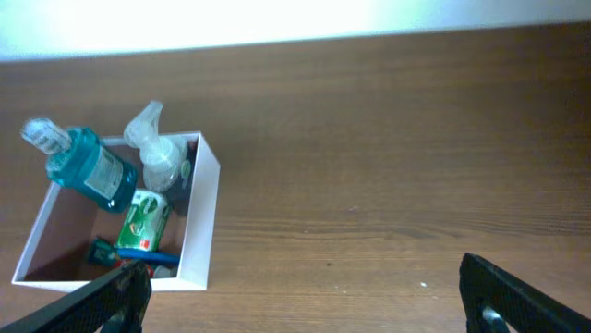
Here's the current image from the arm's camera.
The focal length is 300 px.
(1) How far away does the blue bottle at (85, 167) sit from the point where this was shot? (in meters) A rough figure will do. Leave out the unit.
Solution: 0.37
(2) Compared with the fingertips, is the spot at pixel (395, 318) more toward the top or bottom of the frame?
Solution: bottom
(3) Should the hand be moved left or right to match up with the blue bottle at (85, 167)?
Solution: left
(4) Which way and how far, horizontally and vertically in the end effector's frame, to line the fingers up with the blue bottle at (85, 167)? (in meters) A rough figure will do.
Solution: left by 0.26; down by 0.09
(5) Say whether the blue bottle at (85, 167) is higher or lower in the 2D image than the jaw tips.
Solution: higher
